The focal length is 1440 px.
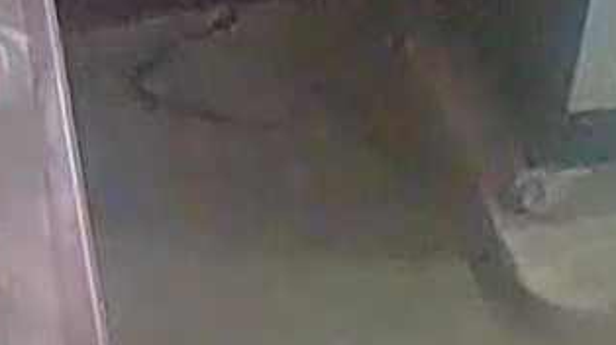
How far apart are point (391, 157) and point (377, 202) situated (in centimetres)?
7.0

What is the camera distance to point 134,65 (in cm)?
181.0

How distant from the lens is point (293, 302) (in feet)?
5.250

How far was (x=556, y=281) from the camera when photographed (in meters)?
1.608

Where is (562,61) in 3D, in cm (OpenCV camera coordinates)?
(38.5, -16.8, 225.3)

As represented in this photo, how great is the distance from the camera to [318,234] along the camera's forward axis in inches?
79.70

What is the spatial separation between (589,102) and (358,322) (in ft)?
1.109

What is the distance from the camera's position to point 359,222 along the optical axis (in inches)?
80.15

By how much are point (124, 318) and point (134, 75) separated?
401 mm

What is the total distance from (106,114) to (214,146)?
18.4 centimetres

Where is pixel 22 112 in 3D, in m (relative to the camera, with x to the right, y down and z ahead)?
(-0.121, -0.026, 0.607)

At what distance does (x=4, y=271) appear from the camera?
510 mm

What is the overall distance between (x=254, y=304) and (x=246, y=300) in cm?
1.1

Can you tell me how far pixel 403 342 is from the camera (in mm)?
1559

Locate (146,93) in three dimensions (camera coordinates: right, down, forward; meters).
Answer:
(-0.207, -0.102, 1.842)

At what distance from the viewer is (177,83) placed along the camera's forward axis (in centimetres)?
185.5

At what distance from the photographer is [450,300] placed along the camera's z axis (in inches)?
62.99
